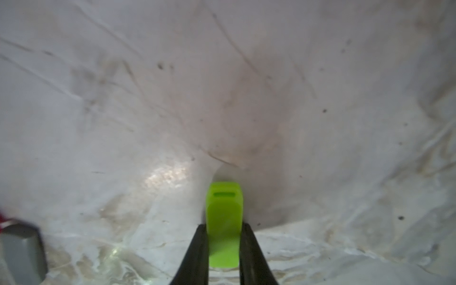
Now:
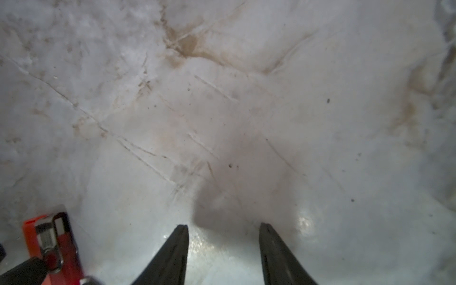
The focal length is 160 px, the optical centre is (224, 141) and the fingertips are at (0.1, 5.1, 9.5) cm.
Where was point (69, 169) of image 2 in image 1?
out of view
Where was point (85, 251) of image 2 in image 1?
out of view
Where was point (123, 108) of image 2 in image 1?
out of view
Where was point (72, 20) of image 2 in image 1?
out of view
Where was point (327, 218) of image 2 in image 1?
[290, 134]
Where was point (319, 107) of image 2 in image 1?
out of view
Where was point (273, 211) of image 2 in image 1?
[226, 130]
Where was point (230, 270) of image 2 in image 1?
[179, 197]
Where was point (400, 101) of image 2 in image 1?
out of view
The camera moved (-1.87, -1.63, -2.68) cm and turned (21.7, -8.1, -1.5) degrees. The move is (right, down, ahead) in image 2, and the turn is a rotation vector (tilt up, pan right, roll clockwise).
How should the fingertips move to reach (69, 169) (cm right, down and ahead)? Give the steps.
In image 1: out of view, so can't triangulate
Depth by eye ≈ 12.0 cm
Right of the camera = (x − centre x) × depth / focal length = (69 − 224) × 12.0 / 160 = -11.6 cm
Down from the camera = (y − centre y) × depth / focal length = (169 − 141) × 12.0 / 160 = 2.1 cm
From the fingertips = (right, down, depth) − fingertips = (-11.6, 2.1, 12.0) − (0.1, 5.1, 9.5) = (-11.7, -3.0, 2.5) cm
Between the fingers? no
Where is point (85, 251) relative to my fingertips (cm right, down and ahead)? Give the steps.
In image 1: out of view, so can't triangulate
Depth by eye ≈ 12.1 cm
Right of the camera ≈ -10.6 cm
Down from the camera ≈ 7.8 cm
From the fingertips = (right, down, depth) − fingertips = (-10.6, 7.8, 12.1) − (0.1, 5.1, 9.5) = (-10.7, 2.7, 2.6) cm
Between the fingers? no
